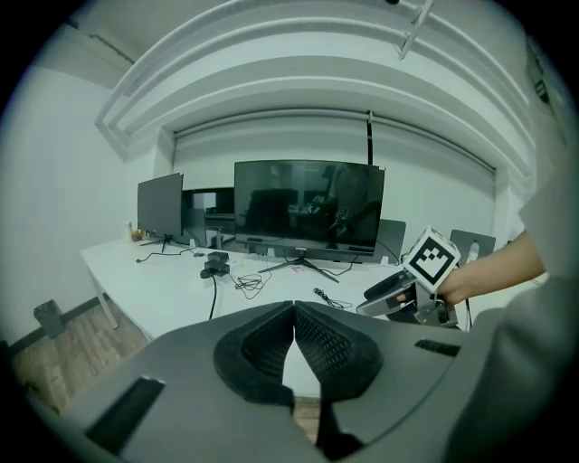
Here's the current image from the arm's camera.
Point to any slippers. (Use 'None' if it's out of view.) None
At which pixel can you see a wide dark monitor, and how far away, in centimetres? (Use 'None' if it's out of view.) x=308, y=207, 53 cm
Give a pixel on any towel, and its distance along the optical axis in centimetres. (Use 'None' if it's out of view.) None
